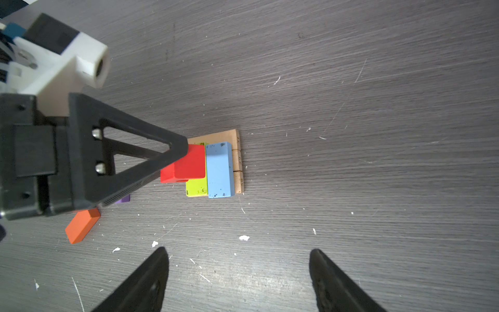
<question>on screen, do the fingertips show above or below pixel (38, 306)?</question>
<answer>The fingertips appear above pixel (38, 306) in the photo.</answer>
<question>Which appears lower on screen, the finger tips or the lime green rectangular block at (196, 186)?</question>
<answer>The finger tips are lower in the picture.</answer>
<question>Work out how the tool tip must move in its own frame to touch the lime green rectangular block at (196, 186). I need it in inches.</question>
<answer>The gripper should go 2.0 inches left, 1.5 inches down and 4.4 inches forward.</answer>
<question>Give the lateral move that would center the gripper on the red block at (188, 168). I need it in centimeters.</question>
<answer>Maybe 4.6 centimeters left.</answer>
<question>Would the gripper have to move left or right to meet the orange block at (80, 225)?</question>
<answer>I'm going with left.</answer>
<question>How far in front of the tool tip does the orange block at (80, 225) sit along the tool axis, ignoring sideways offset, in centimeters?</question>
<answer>Still 15.2 centimeters.</answer>
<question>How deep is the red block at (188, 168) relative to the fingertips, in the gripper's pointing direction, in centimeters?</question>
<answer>It's 7.8 centimeters.</answer>
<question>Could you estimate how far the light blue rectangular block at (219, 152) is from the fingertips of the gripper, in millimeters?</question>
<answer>My estimate: 127 millimeters.</answer>
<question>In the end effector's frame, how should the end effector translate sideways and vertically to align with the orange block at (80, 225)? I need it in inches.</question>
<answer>The in-plane displacement from the gripper axis to the orange block at (80, 225) amounts to 10.3 inches left and 5.5 inches down.</answer>
